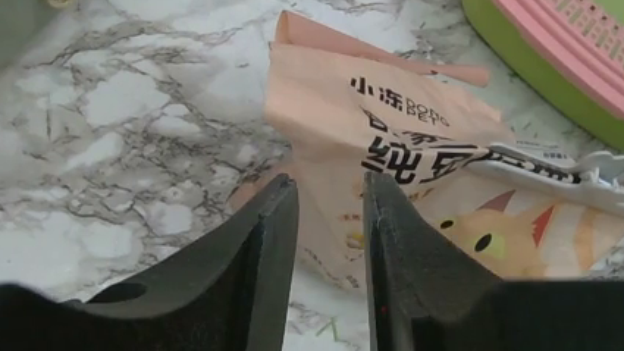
the crinkled peach-pink paper bag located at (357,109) depth (from camera) (millimeters):
273
the crinkled peach-pink paper bag L-R distance from jaws (millimeters; count left as positive):
-8
